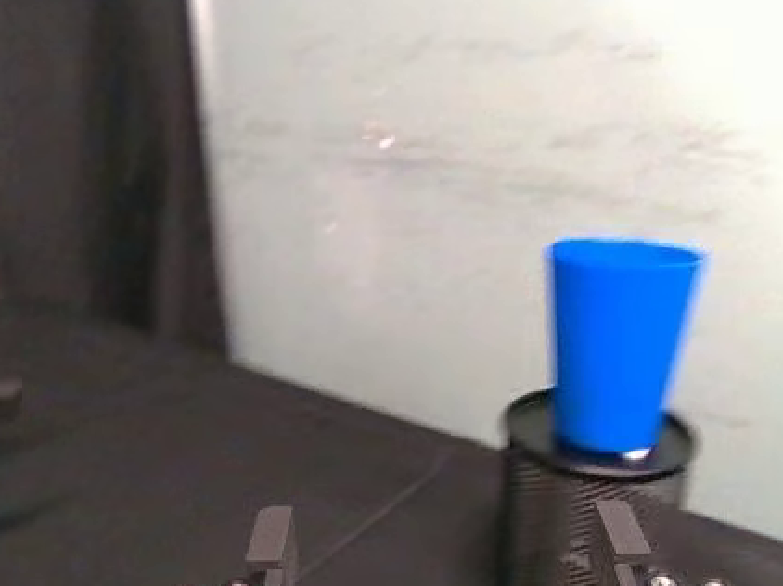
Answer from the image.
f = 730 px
Measured side to side, is the blue cup located at x=620, y=292 larger than 3 cm?
yes
Compute the depth of the blue cup located at x=620, y=292 in camera coordinates. Measure in centimetres. Number only.
28
Whats the length of the blue cup located at x=620, y=292
Measure in centimetres. Number only.
10
